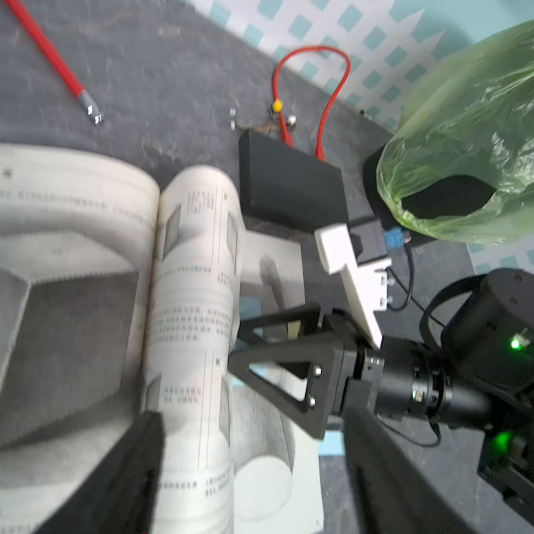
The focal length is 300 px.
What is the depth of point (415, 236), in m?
0.482
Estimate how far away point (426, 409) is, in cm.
21.4
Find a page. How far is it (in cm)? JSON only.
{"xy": [201, 228], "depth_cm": 21.3}
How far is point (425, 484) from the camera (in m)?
0.065
